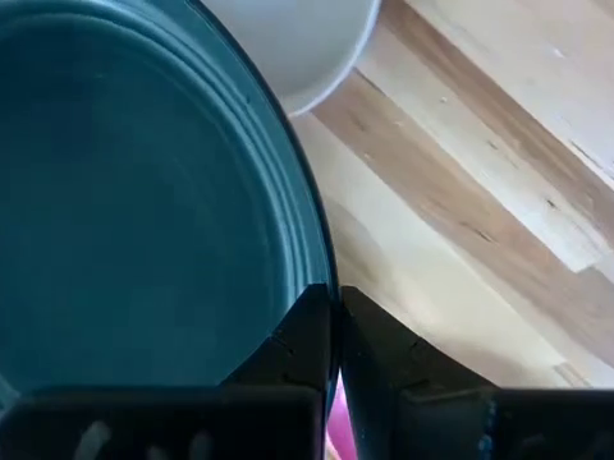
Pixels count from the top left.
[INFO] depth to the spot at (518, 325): 0.269 meters
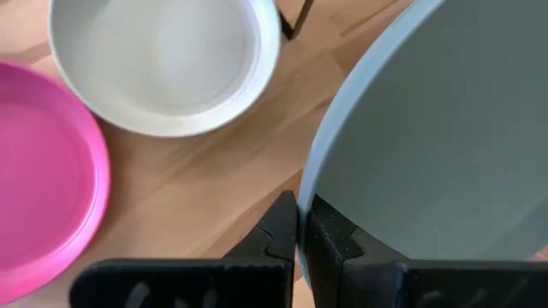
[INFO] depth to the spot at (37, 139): 0.242 meters
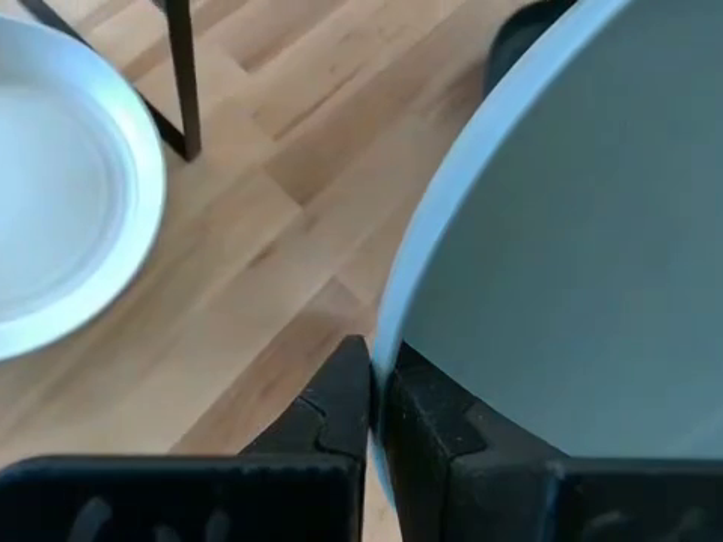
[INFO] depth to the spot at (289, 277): 0.309 meters
